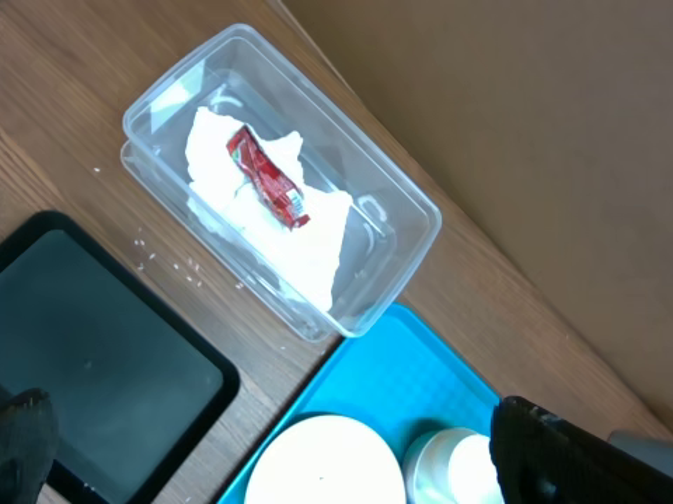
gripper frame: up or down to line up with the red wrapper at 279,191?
Down.
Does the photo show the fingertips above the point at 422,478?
Yes.
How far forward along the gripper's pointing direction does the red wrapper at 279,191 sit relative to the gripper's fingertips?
Approximately 0.438 metres.
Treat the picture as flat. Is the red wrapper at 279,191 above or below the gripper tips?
Above.
